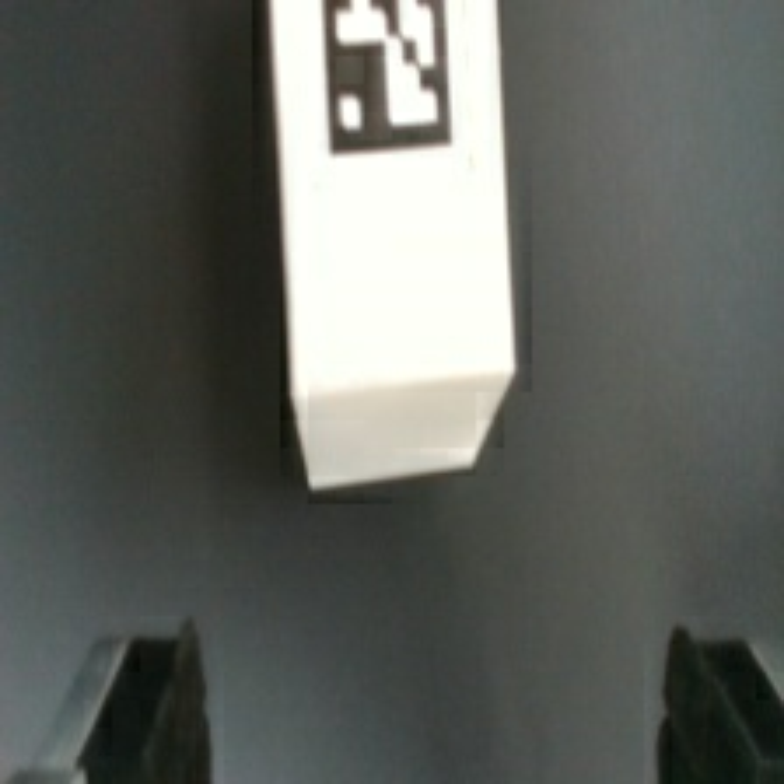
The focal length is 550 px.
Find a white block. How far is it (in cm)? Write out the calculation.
Location: (390, 131)
Edges: (286, 245), (507, 234)
Span in pixels = sqrt((507 - 286)**2 + (245 - 234)**2) = 221 px
Real span ~ 3.6 cm
Distance = focal length * real span / span in pixels = 550 * 3.6 / 221 = 9.0 cm
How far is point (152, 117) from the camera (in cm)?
12.1
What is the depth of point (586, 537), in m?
0.12
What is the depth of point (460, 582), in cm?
12.2
